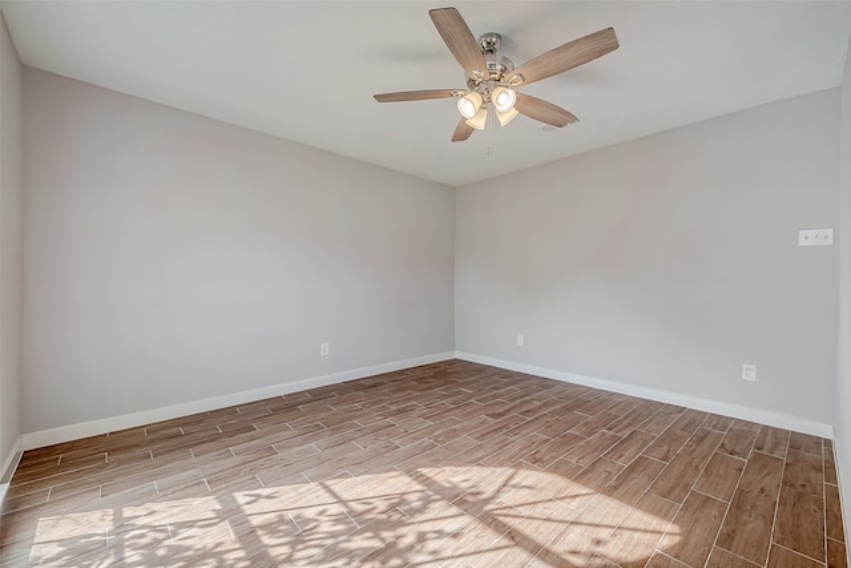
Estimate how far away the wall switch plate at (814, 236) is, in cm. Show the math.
Edge pixels: (798, 238), (833, 236)
Real size ≈ 25.9 cm
Apparent size = √((833 - 798)² + (238 - 236)²) = 35 px
Focal length ≈ 360 px
Distance from the camera = focal length · real size / apparent size = 360 · 25.9 / 35 = 266.4 cm
